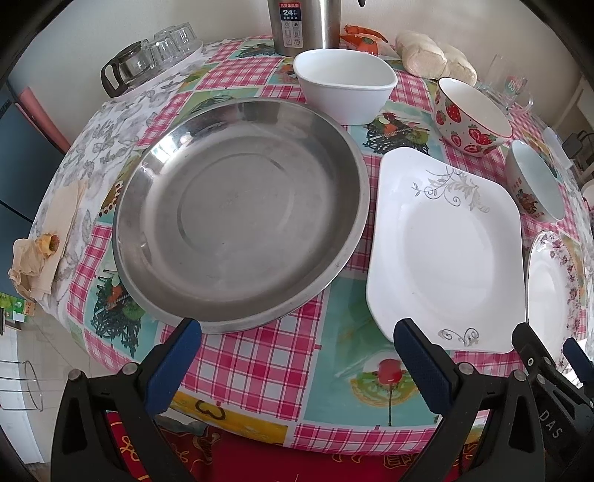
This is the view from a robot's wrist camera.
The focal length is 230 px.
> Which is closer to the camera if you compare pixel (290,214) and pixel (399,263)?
pixel (399,263)
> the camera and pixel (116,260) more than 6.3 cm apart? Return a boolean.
true
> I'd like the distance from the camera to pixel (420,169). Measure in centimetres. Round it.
18
